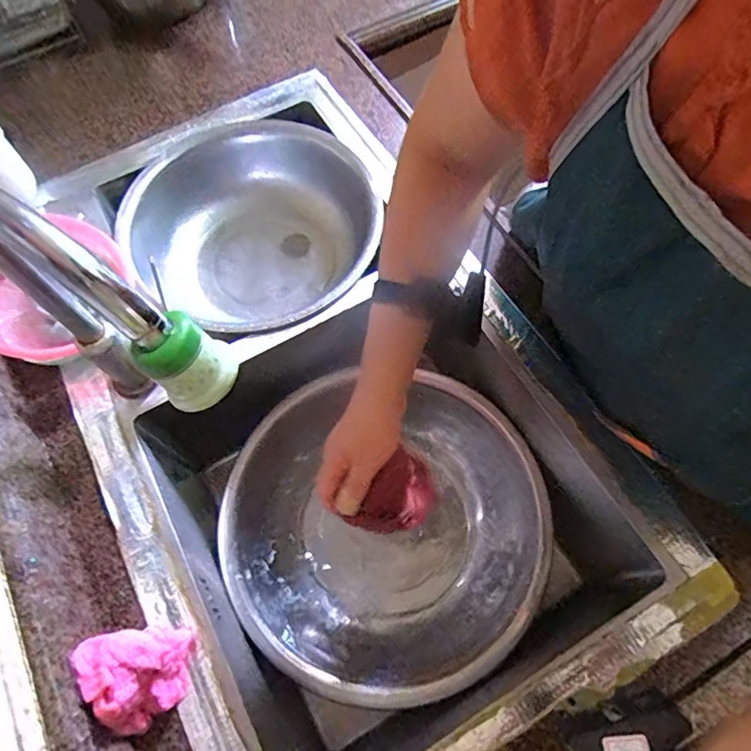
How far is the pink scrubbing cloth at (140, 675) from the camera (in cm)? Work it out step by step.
Opposite edges: (70, 653), (195, 653)
Actual size ≈ 10.5 cm
Size in pixels = 195 - 70 = 125 px
Focal length ≈ 520 px
Distance from the camera = focal length * actual size / size in pixels = 520 * 10.5 / 125 = 43.7 cm
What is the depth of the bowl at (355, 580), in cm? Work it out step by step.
Opposite edges: (416, 370), (414, 708)
Actual size ≈ 42.7 cm
Size in pixels = sqrt((416 - 414)^2 + (708 - 370)^2) = 338 px
Distance from the camera = focal length * actual size / size in pixels = 520 * 42.7 / 338 = 65.7 cm
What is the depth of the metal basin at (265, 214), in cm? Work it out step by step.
Opposite edges: (114, 227), (383, 227)
Actual size ≈ 38.8 cm
Size in pixels = 383 - 114 = 269 px
Distance from the camera = focal length * actual size / size in pixels = 520 * 38.8 / 269 = 75.0 cm
